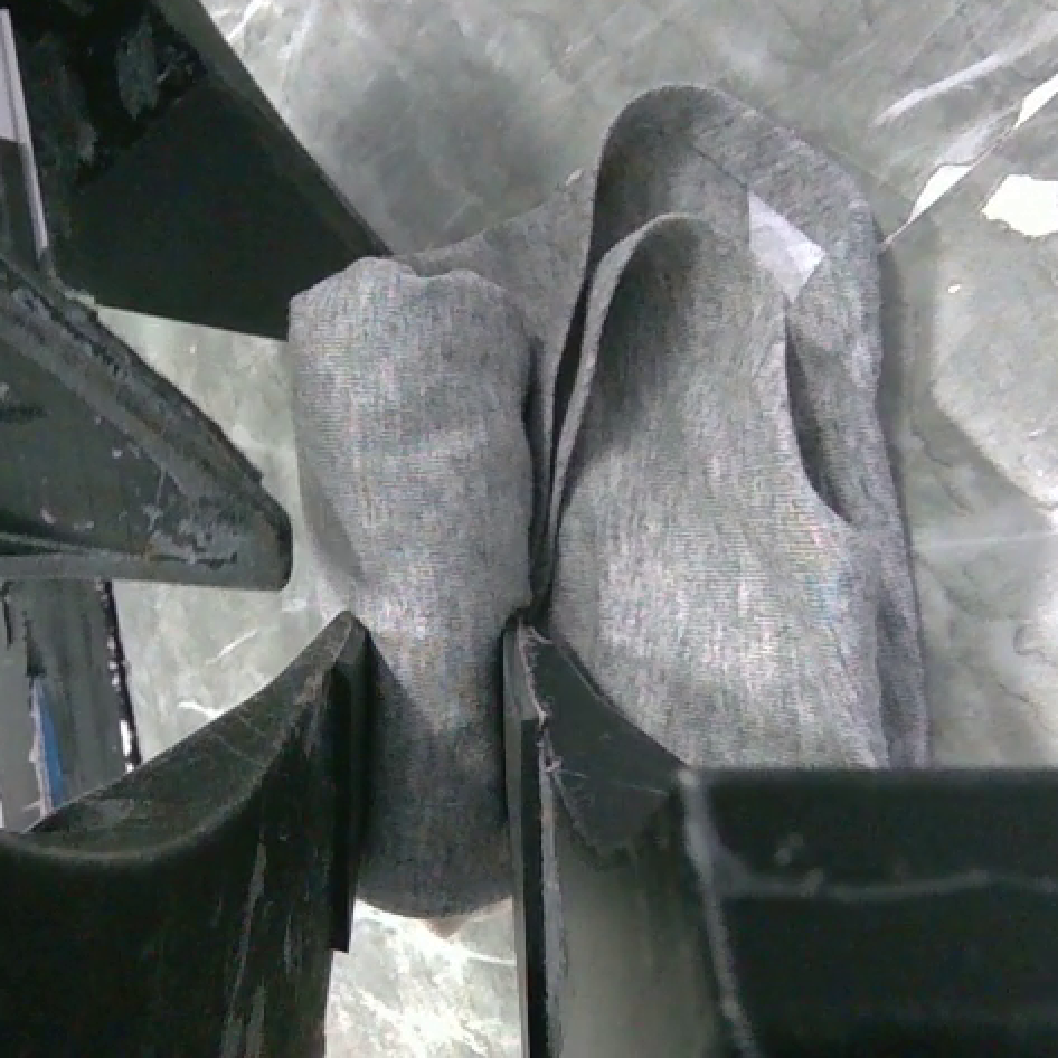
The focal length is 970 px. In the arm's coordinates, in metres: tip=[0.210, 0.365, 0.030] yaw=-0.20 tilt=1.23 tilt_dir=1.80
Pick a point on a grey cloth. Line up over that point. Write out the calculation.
Grey cloth: pixel (593, 448)
Going straight down, the gripper lands at: (529, 640)
Offset right in the picture ≈ 0.020 m
Offset up in the picture ≈ 0.028 m
Picture right, in the arm's axes = (cos(yaw), sin(yaw)) = (cos(-0.20), sin(-0.20)) = (0.980, -0.199)
Picture up, in the arm's axes = (-sin(yaw), cos(yaw)) = (0.199, 0.980)
Move = offset right × picture right + offset up × picture up = 0.020 × (0.980, -0.199) + 0.028 × (0.199, 0.980) = (0.025, 0.023) m
New position = tip + move = (0.210, 0.365) + (0.025, 0.023) = (0.235, 0.388) m
Distance to move = √(0.025² + 0.023²) = 0.034 m
Lined up to begin with (within 0.02 m)? 0.034 ≥ 0.02, so no
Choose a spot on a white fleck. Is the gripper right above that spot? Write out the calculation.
White fleck: pixel (1021, 206)
Going straight down, the gripper lands at: (529, 640)
Offset right in the picture ≈ 0.081 m
Offset up in the picture ≈ 0.045 m
Picture right, in the arm's axes = (cos(yaw), sin(yaw)) = (cos(-0.20), sin(-0.20)) = (0.980, -0.199)
Picture up, in the arm's axes = (-sin(yaw), cos(yaw)) = (0.199, 0.980)
Move = offset right × picture right + offset up × picture up = 0.081 × (0.980, -0.199) + 0.045 × (0.199, 0.980) = (0.088, 0.028) m
New position = tip + move = (0.210, 0.365) + (0.088, 0.028) = (0.298, 0.393) m
Distance to move = √(0.088² + 0.028²) = 0.092 m
Lined up (within 0.02 m)? 0.092 ≥ 0.02, so no
